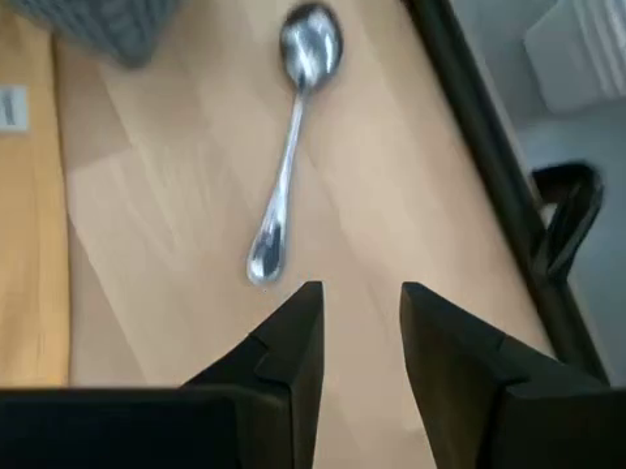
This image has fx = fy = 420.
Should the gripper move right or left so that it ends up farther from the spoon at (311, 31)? Right
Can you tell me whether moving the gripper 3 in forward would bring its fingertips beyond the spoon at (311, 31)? Nope
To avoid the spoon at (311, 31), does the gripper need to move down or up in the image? Down
